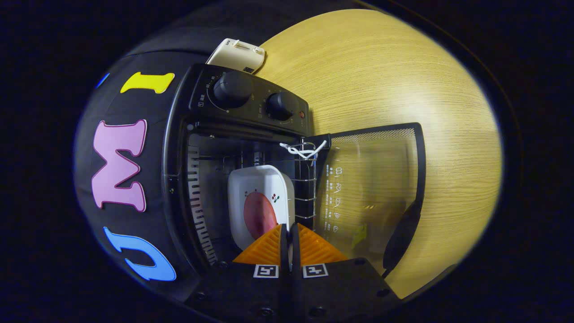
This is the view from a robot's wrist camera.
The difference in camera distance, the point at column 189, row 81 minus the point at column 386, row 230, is -6.6 centimetres.
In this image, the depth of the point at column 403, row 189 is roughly 13.5 centimetres.
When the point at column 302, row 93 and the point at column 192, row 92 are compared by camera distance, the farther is the point at column 302, row 93.
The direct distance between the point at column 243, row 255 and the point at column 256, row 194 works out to 11.9 centimetres.
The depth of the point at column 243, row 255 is 8.4 centimetres.
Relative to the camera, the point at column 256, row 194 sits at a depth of 19.8 centimetres.
